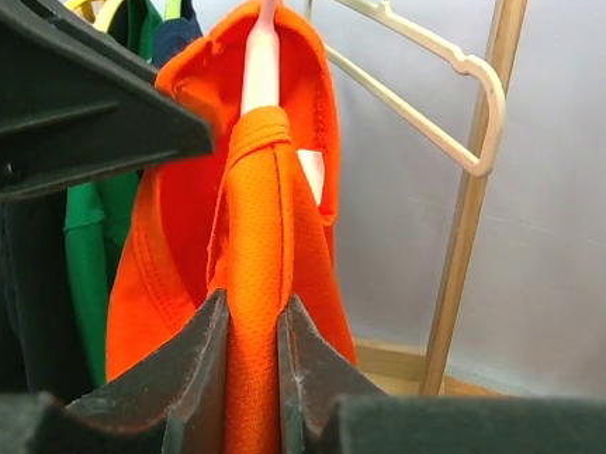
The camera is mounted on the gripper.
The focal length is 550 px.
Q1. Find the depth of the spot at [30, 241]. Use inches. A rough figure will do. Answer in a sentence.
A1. In this image, the depth of the spot at [30, 241] is roughly 13 in.

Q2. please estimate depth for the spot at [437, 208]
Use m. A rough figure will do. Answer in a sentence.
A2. The spot at [437, 208] lies at roughly 0.70 m from the camera.

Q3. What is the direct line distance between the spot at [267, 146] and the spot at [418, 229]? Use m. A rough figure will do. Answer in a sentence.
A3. Taking depth into account, the spot at [267, 146] and the spot at [418, 229] are 0.61 m apart.

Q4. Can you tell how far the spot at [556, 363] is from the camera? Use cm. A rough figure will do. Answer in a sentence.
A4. The estimated depth of the spot at [556, 363] from the camera is 73 cm.

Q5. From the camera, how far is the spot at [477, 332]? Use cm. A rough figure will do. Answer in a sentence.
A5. In this image, the depth of the spot at [477, 332] is roughly 76 cm.

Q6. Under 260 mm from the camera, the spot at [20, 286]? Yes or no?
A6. no

